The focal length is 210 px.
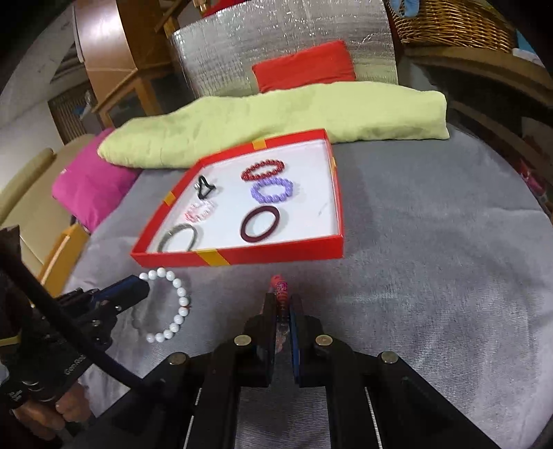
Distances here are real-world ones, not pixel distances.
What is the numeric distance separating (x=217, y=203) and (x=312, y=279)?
0.188 metres

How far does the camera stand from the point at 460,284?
0.434 ft

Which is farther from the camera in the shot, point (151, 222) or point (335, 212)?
point (151, 222)

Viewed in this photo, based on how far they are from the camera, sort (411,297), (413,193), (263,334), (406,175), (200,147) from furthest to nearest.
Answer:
(200,147), (406,175), (413,193), (411,297), (263,334)

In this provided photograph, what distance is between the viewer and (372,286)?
0.159 m

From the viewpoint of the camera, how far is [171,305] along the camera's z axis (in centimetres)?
19.5

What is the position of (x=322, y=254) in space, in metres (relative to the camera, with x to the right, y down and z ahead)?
(0.036, 0.009, 0.182)

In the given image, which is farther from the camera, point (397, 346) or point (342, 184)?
point (342, 184)

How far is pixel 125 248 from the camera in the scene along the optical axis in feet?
0.997

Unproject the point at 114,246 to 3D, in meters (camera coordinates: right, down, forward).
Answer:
(-0.321, 0.006, 0.321)

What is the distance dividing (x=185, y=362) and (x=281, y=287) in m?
0.077

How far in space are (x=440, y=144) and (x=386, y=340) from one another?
15.36 inches

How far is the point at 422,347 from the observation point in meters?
0.112

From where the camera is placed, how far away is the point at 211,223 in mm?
264

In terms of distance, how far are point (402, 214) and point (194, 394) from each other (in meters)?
0.237

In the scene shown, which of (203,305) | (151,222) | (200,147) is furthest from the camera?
(200,147)

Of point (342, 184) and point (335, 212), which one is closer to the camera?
point (335, 212)

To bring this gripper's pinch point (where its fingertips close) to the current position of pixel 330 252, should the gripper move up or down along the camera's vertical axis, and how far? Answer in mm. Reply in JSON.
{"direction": "up", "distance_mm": 28}

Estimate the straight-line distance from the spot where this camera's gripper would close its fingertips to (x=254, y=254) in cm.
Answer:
7.2

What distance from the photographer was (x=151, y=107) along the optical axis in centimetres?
68.4

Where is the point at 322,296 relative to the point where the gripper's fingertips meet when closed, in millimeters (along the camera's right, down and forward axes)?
(33, 6, 36)

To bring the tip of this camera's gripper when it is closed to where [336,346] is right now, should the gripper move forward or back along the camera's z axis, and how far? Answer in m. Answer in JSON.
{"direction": "back", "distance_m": 0.055}

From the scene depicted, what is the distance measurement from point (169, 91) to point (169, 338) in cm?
111.3

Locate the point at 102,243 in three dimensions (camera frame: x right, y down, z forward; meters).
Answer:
(-0.393, 0.000, 0.349)

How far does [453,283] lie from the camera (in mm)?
136

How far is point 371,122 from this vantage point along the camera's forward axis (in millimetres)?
309

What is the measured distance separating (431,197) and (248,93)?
944mm
